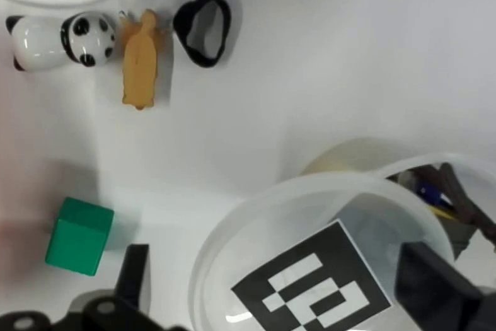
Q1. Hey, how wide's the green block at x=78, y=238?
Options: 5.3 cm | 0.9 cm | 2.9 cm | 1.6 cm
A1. 2.9 cm

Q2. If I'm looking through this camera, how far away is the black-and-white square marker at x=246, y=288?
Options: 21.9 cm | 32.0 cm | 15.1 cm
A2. 21.9 cm

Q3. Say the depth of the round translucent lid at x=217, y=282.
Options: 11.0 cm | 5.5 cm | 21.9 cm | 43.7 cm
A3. 21.9 cm

